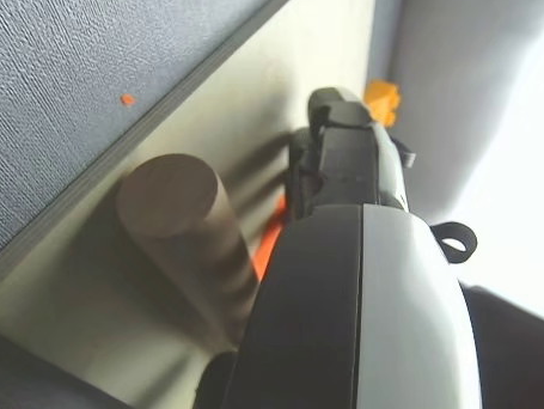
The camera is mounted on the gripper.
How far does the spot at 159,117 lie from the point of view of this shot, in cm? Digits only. 13
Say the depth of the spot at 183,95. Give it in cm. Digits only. 13
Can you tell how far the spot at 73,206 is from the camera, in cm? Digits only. 11
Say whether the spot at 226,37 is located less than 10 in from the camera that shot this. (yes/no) yes
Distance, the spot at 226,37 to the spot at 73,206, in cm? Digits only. 8
